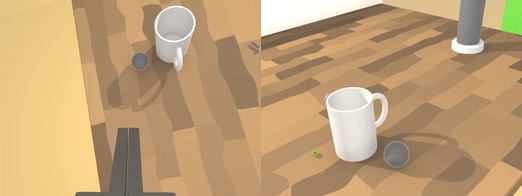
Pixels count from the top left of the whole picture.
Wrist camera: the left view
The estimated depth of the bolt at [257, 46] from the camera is 351 millimeters.
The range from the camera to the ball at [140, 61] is 359 millimeters.
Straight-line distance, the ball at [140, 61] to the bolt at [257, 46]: 250 millimeters.
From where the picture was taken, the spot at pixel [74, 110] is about 1130 millimeters away.
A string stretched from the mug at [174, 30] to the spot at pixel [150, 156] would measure 287 millimeters.
